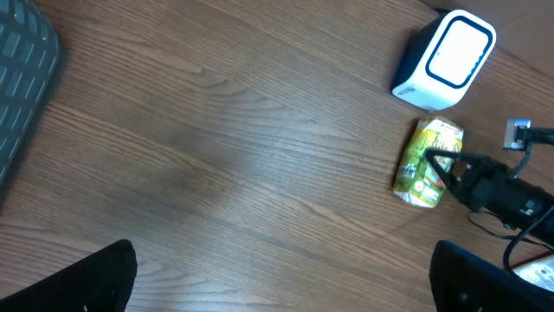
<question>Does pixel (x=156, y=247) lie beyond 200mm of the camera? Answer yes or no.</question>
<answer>yes</answer>
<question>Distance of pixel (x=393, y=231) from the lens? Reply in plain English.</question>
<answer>That's 467mm.</answer>
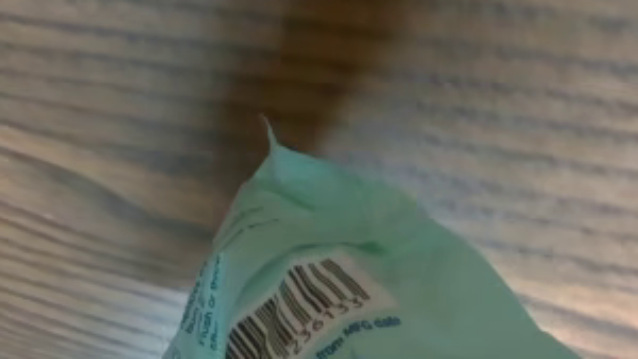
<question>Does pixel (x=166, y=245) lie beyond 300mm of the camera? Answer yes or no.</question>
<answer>no</answer>
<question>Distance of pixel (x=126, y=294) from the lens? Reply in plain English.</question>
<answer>That's 172mm.</answer>
